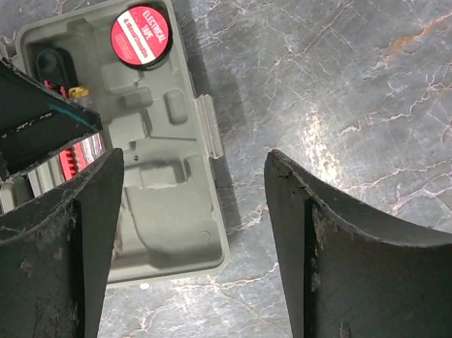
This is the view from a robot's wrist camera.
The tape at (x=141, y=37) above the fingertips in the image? Yes.
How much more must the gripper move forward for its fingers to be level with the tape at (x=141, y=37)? 130 millimeters along the approach axis.
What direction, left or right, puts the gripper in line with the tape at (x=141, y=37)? I'd say left.
